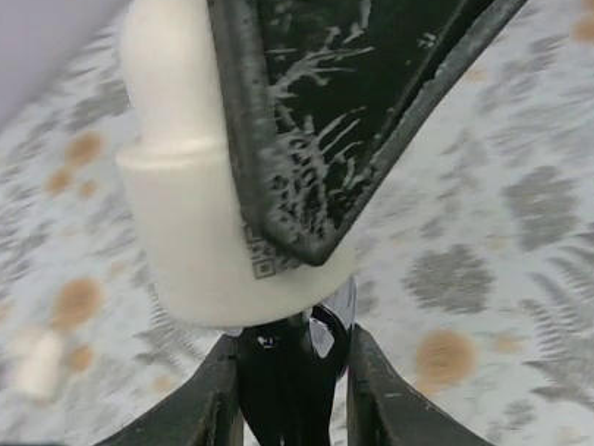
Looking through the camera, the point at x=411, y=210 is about 0.46 m away.
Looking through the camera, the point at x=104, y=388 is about 0.45 m away.
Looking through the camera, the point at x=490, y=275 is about 0.42 m away.
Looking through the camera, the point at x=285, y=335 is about 0.12 m away.
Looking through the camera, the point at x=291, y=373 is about 0.12 m away.
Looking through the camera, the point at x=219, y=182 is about 0.09 m away.
